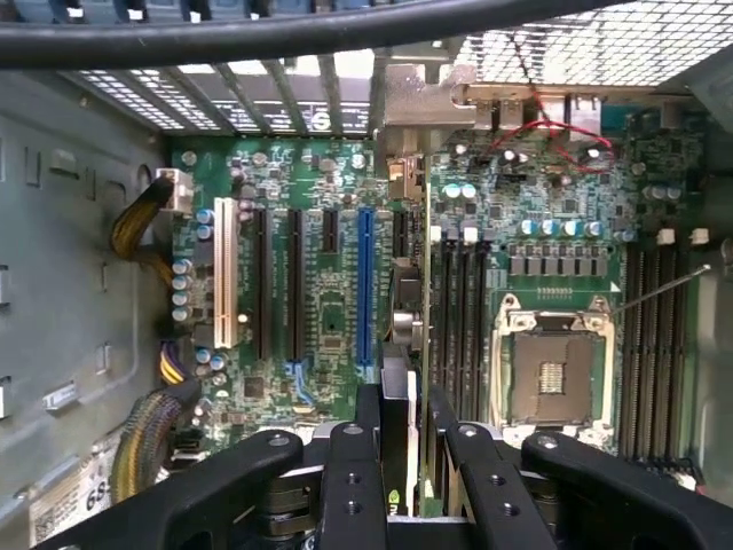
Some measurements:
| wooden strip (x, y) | wooden strip not visible |
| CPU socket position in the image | (552, 372) |
